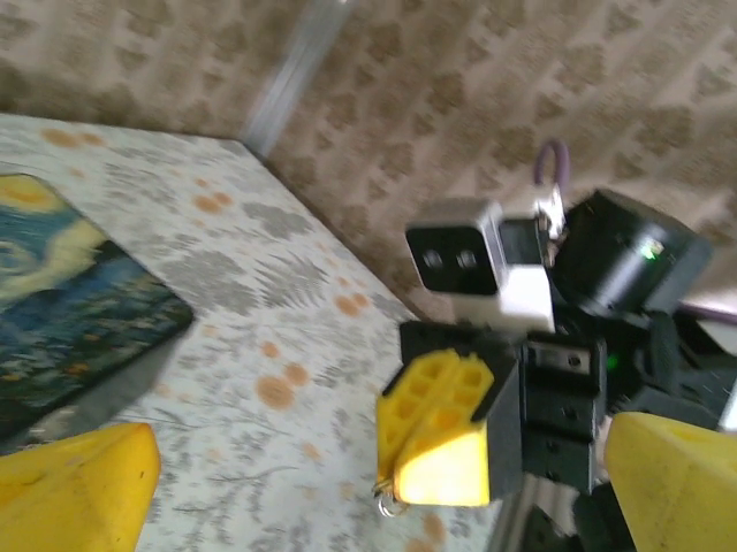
The picture puts the painted starry-night box near <69, 294> at a depth of 28.3 centimetres.
When the spot at pixel <689, 353> and the spot at pixel <422, 432> are compared by camera distance, the farther is the spot at pixel <689, 353>.
The camera sees the spot at pixel <477, 27> at a depth of 67.5 centimetres.
From where the picture was taken, the spot at pixel <396, 38> is about 73.3 centimetres away.
The spot at pixel <71, 513> sits 7.0 centimetres from the camera.
